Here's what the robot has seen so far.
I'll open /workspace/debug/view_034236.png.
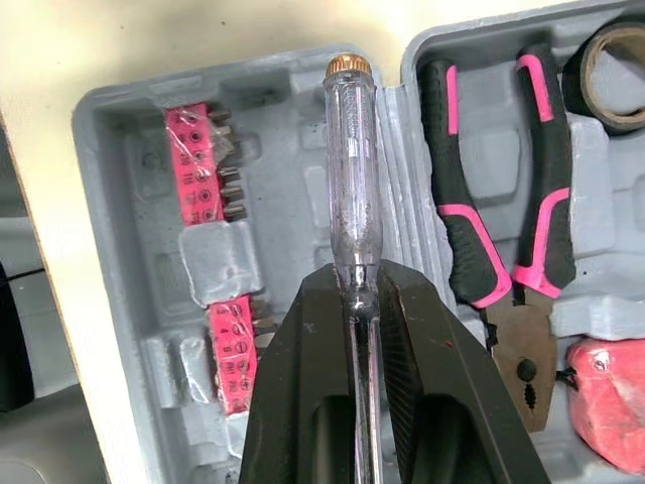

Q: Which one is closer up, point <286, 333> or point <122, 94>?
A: point <286, 333>
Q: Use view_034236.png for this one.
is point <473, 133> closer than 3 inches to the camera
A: no
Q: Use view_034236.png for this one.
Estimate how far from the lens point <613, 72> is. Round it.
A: 6 inches
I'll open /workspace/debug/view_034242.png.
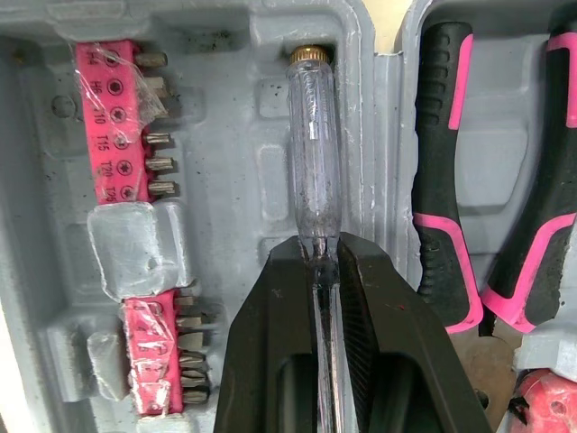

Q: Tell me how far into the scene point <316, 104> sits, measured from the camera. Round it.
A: 4 inches
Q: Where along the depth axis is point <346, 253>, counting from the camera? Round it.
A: 3 inches
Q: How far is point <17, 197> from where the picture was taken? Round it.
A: 4 inches
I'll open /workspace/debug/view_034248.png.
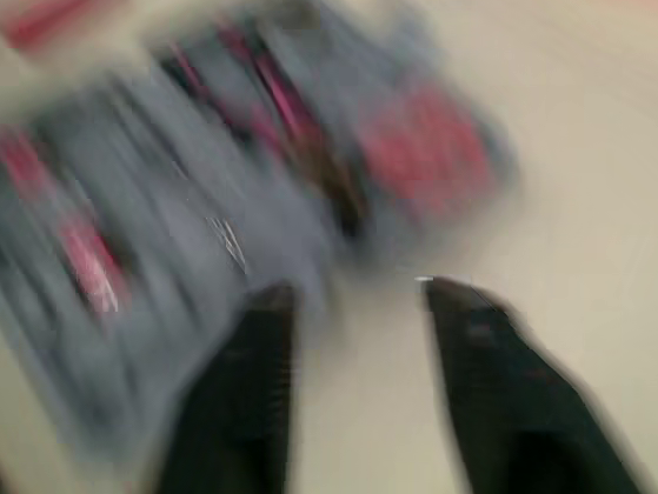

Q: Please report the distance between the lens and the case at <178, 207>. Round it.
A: 9 inches
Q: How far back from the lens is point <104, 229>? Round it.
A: 9 inches
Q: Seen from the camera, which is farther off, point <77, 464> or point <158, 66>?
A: point <158, 66>
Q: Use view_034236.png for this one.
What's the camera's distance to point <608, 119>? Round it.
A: 6 inches
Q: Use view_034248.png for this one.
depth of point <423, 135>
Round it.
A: 9 inches
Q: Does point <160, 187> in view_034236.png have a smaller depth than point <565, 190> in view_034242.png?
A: no
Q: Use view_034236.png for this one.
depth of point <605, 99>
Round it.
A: 6 inches
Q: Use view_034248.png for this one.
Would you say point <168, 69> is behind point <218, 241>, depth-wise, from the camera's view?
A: yes
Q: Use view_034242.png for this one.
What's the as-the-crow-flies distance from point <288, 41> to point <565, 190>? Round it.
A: 4 inches
